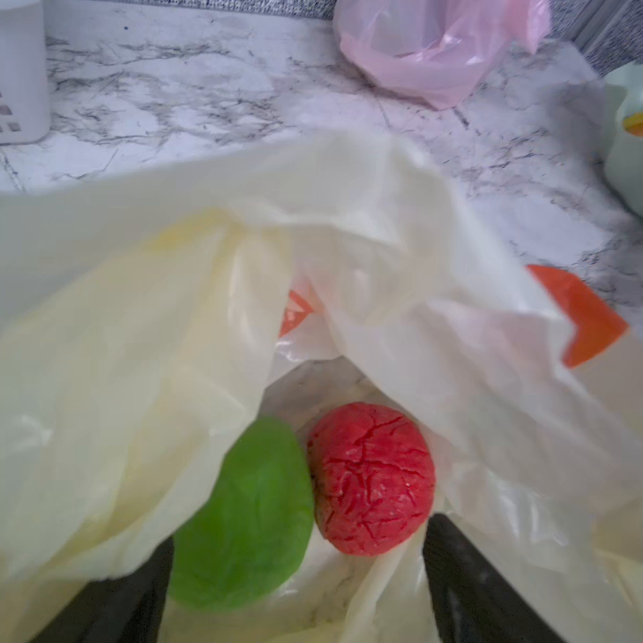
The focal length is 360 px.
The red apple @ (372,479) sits 141 mm from the camera.
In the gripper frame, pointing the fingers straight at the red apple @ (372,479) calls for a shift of 32 mm right and 26 mm down.
